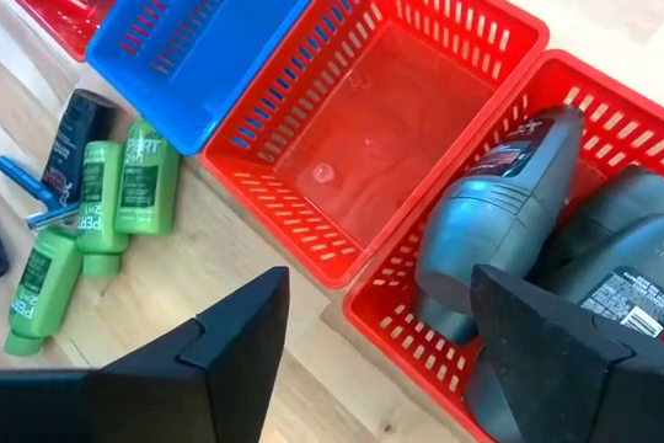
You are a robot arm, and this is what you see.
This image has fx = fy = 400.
The sideways correction needed to align the end effector with the blue stick seen at (21, 172) is 0.283 m to the left.
In the gripper's frame, the outer red tray seen at (648, 135) sits relative to its pointing line, up or down, at 0.030 m up.
The forward offset of the blue stick seen at (21, 172) from the gripper's fingertips along the gripper's pointing direction is 0.225 m.
With the gripper as reference, the outer red tray seen at (648, 135) sits to the right.
